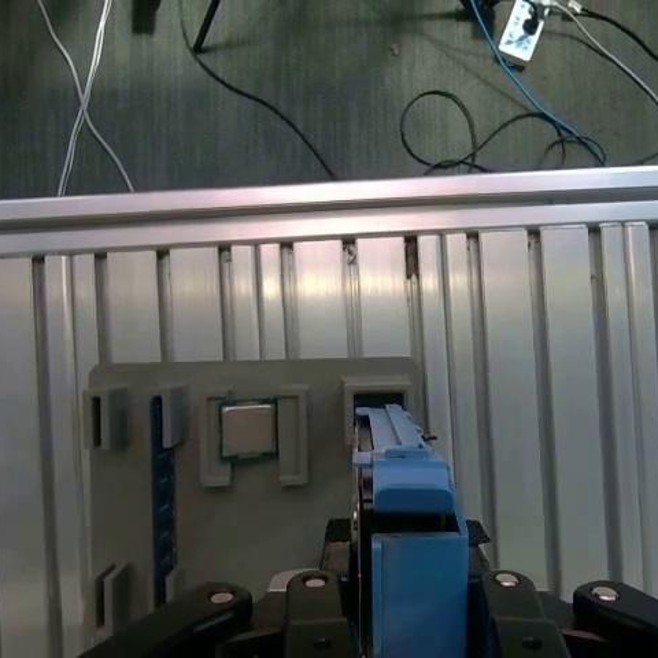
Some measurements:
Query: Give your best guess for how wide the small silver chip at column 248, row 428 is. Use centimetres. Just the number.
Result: 3.2
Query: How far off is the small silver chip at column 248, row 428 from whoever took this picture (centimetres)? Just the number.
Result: 32.9
